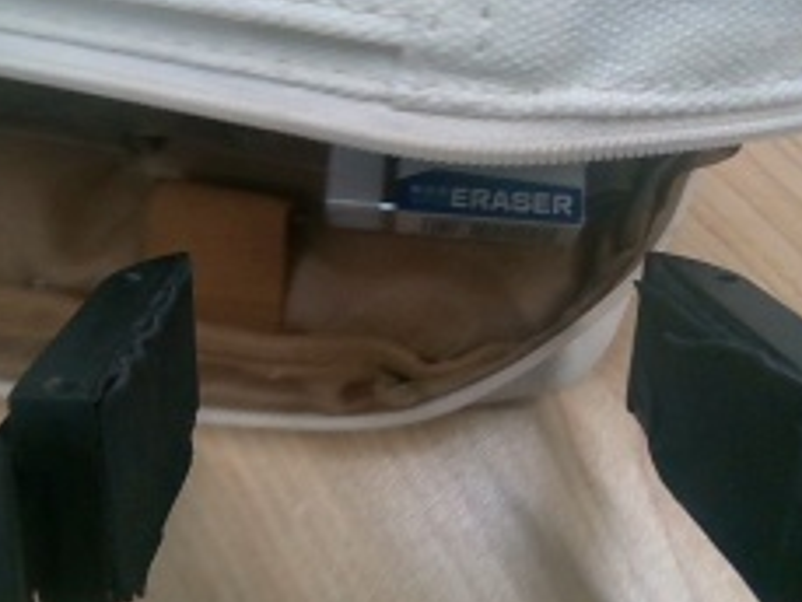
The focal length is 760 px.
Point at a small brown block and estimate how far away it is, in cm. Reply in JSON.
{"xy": [218, 222], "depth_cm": 13.1}
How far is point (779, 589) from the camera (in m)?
0.07
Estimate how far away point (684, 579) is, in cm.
12.0
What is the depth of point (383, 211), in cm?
12.9
